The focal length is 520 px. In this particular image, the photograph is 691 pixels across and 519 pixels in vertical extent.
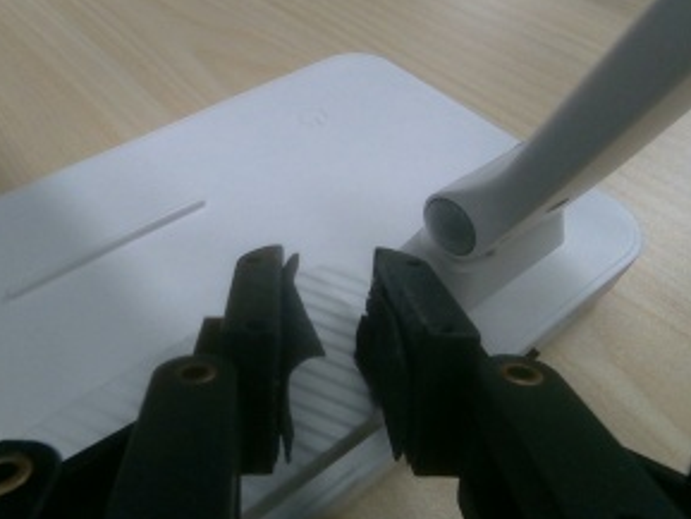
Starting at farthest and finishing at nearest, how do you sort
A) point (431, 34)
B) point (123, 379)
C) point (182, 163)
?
point (431, 34)
point (182, 163)
point (123, 379)

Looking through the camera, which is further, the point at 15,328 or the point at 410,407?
the point at 15,328

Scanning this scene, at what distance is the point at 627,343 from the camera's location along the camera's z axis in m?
0.148

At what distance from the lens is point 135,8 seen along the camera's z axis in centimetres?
23.2

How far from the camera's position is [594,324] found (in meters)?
0.150

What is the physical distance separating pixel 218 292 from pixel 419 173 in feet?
0.231

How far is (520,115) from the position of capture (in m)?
0.205

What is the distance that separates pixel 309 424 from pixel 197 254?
0.055 meters

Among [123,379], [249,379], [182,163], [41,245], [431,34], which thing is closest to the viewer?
[249,379]

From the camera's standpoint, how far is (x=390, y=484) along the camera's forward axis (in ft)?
0.387

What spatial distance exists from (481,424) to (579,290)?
0.254ft

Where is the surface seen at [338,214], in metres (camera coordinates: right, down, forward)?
(-0.003, -0.013, 0.146)

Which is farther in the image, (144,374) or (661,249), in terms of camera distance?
(661,249)

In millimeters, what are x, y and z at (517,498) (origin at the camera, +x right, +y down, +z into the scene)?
(18, 25, 57)

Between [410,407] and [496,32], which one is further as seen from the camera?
[496,32]

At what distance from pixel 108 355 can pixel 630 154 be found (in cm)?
10.9

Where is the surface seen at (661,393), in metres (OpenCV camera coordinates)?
(0.078, 0.033, 0.140)

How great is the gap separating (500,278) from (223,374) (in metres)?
0.080

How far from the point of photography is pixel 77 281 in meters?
0.124

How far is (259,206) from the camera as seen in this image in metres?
0.145

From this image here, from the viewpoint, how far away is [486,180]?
99 millimetres

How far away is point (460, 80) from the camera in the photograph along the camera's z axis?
21.6 cm

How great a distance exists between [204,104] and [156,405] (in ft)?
0.512
